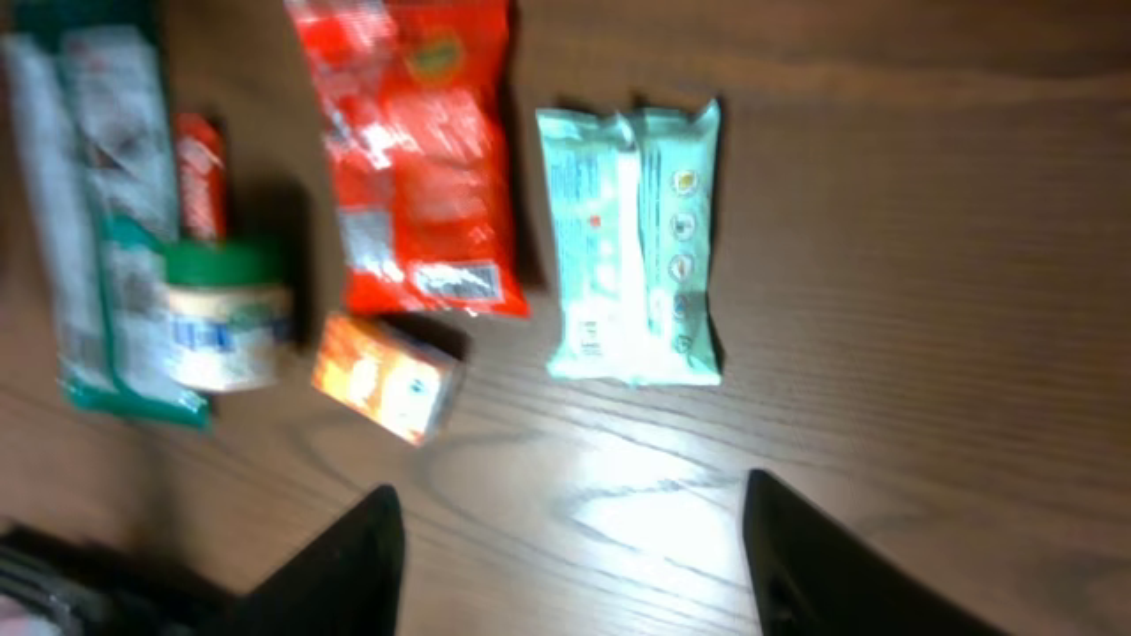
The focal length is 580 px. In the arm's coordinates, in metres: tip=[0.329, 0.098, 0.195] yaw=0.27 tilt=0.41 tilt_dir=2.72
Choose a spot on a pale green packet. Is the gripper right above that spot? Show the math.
Pale green packet: pixel (630, 161)
Going straight down, the gripper lands at: (689, 329)
Gap right in the picture ≈ -0.028 m
Gap up in the picture ≈ 0.075 m
Picture right, in the arm's axes = (cos(yaw), sin(yaw)) = (cos(0.27), sin(0.27)) = (0.964, 0.267)
Picture up, in the arm's axes = (-sin(yaw), cos(yaw)) = (-0.267, 0.964)
Move = gap right × picture right + gap up × picture up = -0.028 × (0.964, 0.267) + 0.075 × (-0.267, 0.964) = (-0.047, 0.065) m
New position = tip + move = (0.329, 0.098) + (-0.047, 0.065) = (0.282, 0.163) m
Distance to move = √((-0.047)² + 0.065²) = 0.080 m
Lined up (within 0.02 m)? 0.080 ≥ 0.02, so no
